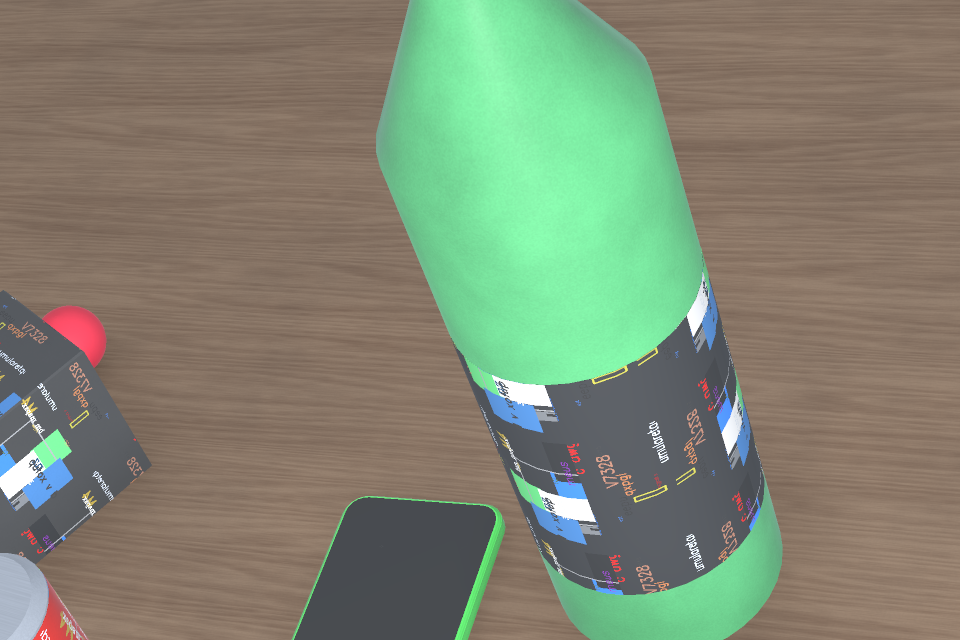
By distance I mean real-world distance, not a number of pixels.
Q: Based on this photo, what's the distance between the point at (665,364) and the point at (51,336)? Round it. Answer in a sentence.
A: It's about 31 cm.
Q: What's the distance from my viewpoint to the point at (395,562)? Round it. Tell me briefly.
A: 84 cm from the camera.
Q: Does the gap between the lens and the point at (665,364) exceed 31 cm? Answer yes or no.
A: yes
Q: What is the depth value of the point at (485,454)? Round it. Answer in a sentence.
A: I'd say 87 cm.
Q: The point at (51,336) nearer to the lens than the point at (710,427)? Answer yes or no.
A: no
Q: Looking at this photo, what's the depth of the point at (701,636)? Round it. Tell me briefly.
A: About 78 cm from the camera.
